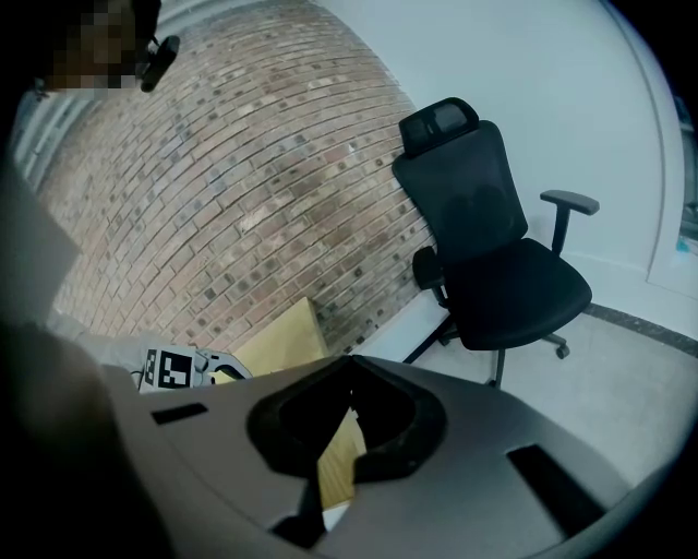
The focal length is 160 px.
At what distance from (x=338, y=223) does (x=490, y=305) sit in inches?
25.57

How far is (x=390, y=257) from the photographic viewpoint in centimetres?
76.9

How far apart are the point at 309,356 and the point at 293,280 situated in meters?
0.377

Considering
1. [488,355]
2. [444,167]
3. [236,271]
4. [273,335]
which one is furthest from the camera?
[488,355]

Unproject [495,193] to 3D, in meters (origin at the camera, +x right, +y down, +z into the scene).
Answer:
(0.623, -0.344, 0.535)

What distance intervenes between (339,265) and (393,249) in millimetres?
273

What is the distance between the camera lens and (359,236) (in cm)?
69.4

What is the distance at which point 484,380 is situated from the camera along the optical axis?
60.3 cm

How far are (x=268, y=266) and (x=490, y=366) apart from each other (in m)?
1.149

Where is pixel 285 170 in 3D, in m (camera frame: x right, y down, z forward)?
(-0.252, -0.386, 0.537)

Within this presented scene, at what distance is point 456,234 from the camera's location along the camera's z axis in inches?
26.10

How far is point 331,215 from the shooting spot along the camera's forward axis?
2.084ft

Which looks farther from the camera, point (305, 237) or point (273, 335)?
point (305, 237)

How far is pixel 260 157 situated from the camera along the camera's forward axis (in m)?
0.492

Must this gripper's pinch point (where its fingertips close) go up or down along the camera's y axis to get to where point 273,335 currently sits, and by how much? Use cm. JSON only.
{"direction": "down", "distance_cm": 15.7}

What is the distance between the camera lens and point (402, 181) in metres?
0.682

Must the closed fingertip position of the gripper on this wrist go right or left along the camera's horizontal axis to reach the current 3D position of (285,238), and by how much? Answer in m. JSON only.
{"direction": "left", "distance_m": 0.246}

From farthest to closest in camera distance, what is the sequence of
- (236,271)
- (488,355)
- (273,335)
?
(488,355) → (236,271) → (273,335)

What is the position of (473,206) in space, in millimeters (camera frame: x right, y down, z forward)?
(534, -290, 595)

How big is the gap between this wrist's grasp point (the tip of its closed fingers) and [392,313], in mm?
782

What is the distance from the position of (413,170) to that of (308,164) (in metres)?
0.457

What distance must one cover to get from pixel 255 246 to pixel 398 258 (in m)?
0.631

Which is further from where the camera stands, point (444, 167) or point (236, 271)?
point (444, 167)

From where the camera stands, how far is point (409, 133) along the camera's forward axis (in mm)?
561

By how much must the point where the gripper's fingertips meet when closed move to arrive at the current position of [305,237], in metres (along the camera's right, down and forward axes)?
(-0.172, -0.192, 0.511)

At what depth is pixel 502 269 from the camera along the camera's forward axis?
0.539 metres
